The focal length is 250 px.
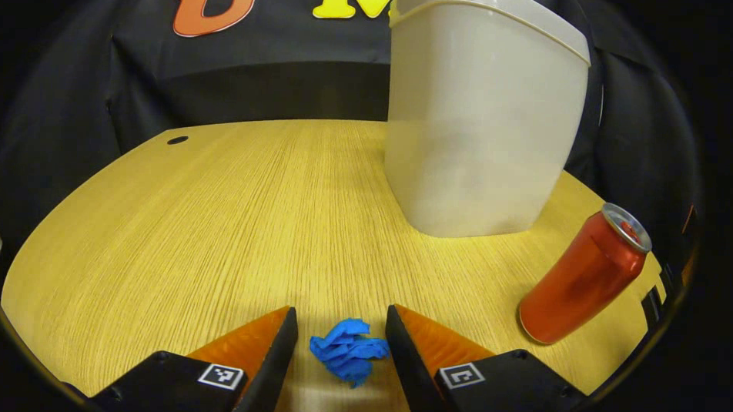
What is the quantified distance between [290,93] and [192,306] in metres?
0.58

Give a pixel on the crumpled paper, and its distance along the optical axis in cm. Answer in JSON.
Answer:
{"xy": [348, 350], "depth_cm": 11.7}

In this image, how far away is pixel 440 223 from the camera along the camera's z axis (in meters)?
0.22

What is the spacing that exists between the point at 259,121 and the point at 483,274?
611 mm

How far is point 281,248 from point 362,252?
0.07 metres

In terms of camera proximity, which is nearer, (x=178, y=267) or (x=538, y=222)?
(x=178, y=267)

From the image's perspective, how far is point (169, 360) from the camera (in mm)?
53

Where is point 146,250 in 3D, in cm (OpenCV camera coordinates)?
(-20.7, 4.7, 16.0)

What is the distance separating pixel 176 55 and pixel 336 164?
2.041ft

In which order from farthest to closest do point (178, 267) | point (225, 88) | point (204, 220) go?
point (225, 88), point (204, 220), point (178, 267)

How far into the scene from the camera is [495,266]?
0.650ft

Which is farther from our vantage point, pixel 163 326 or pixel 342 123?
pixel 342 123

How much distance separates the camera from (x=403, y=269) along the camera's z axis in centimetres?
18.8

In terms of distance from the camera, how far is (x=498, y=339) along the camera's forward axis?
0.13 meters

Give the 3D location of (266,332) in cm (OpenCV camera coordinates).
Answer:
(-5.1, 7.4, 10.4)

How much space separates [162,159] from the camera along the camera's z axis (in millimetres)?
339

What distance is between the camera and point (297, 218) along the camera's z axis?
231mm

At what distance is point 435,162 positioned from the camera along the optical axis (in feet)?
0.62
